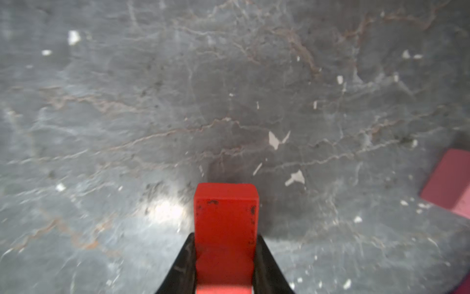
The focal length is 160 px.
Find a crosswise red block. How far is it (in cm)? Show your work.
Position in the image: (226, 203)
Edges: (194, 238), (256, 238)
Apparent span = 256 − 194 = 62 px
Actual span ≈ 3.0 cm
Depth = focal length × actual span / apparent span = 160 × 3.0 / 62 = 7.7 cm
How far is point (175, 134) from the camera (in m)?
0.09
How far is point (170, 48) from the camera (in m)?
0.08
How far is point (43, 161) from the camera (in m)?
0.10
